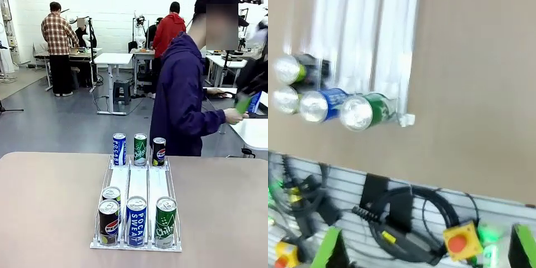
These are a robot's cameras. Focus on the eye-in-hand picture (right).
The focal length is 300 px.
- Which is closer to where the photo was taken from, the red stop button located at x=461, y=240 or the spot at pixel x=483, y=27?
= spot at pixel x=483, y=27
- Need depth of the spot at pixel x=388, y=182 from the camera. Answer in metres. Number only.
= 0.757
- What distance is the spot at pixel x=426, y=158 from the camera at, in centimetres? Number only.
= 56.0
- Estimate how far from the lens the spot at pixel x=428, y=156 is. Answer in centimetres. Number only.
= 55.8
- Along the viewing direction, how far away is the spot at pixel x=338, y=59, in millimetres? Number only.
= 568
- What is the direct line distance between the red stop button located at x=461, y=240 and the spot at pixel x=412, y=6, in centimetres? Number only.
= 48.6
